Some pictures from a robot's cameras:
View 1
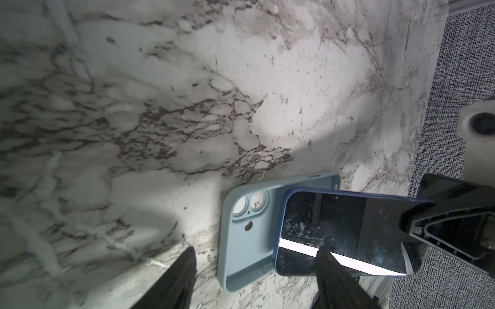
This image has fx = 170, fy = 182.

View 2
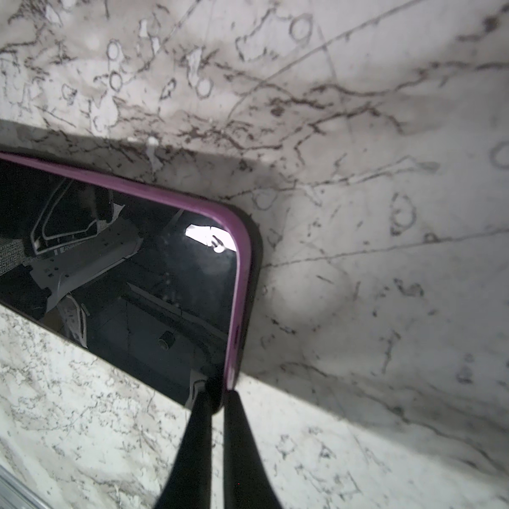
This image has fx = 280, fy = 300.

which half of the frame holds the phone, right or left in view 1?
Right
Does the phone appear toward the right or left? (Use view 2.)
Left
